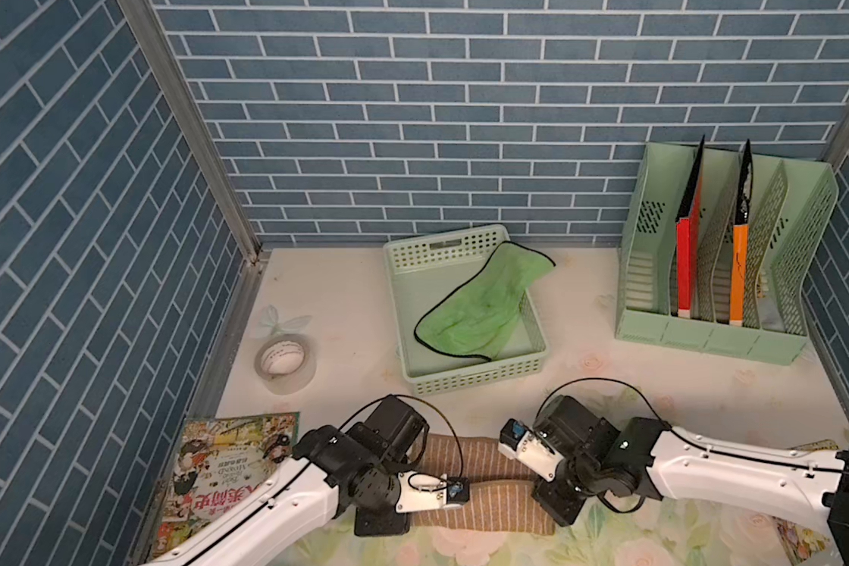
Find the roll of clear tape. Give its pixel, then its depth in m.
(283, 364), 1.025 m
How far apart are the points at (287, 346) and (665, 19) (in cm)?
85.5
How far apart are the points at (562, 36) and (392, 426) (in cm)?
65.8
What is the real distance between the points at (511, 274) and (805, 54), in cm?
63.0
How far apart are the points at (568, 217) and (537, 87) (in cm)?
32.1
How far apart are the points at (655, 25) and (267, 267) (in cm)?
89.2
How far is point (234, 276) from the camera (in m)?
1.229
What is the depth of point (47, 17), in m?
0.691
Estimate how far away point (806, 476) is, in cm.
48.7
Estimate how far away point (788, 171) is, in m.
1.007
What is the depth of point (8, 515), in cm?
64.0
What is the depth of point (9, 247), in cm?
64.4
